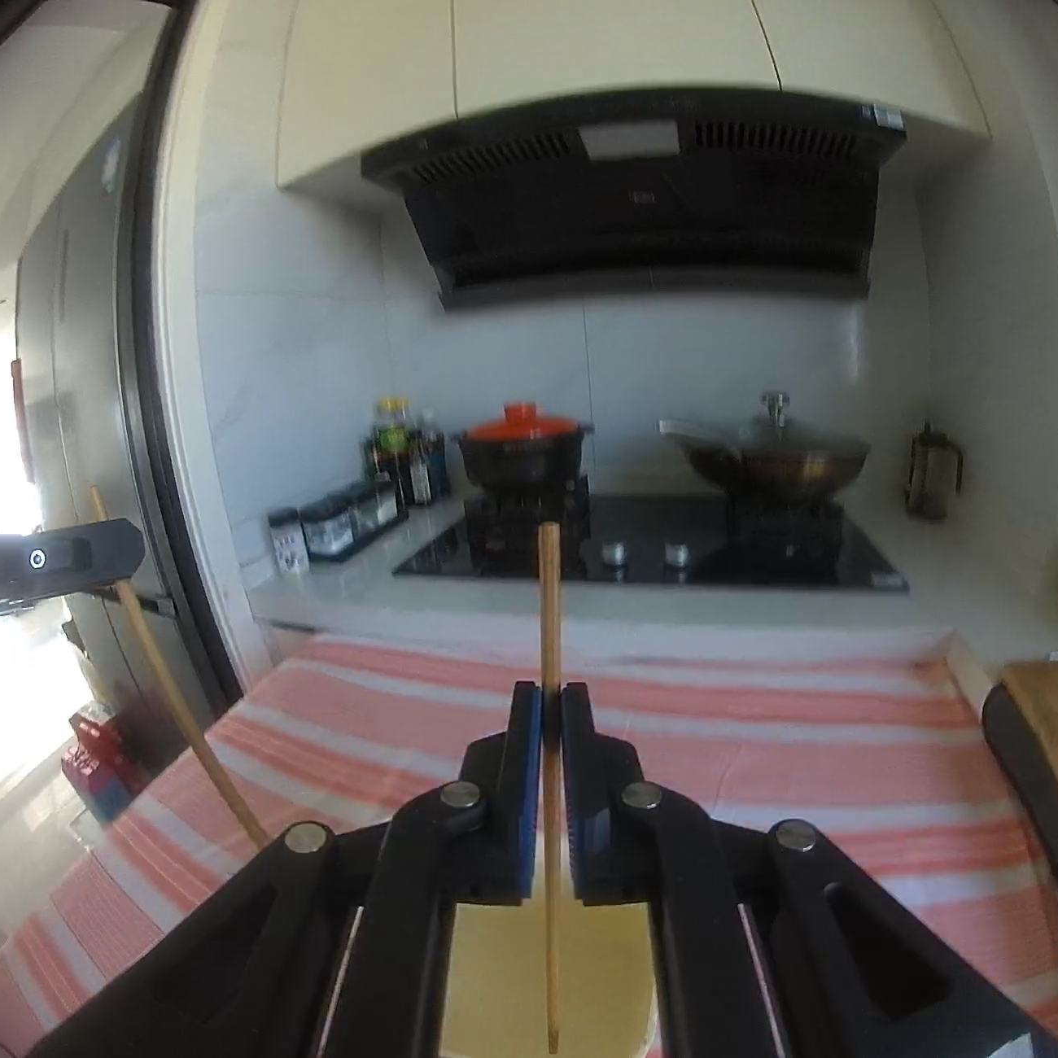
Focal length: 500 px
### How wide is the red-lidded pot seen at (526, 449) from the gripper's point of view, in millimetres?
204mm

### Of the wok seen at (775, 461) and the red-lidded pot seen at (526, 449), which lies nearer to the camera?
the wok

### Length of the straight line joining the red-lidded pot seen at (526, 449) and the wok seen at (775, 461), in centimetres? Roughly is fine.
38cm

